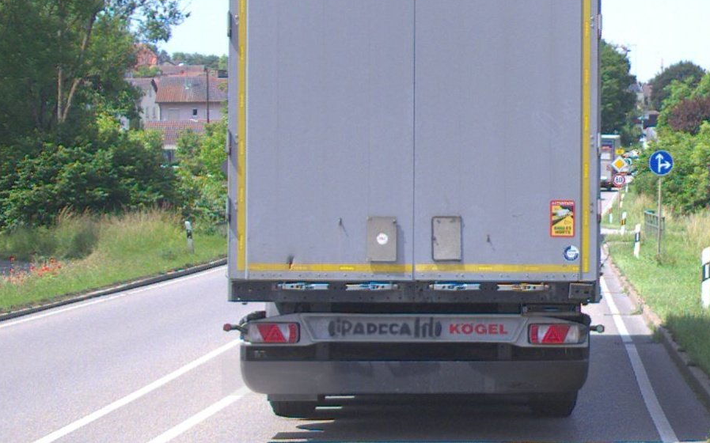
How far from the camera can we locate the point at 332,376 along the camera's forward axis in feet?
59.6

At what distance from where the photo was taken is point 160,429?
19739 millimetres

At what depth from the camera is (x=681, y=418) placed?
20765 millimetres

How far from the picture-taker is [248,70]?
17794 millimetres

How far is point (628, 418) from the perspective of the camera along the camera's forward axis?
68.4 feet

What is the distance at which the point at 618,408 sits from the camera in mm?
22048
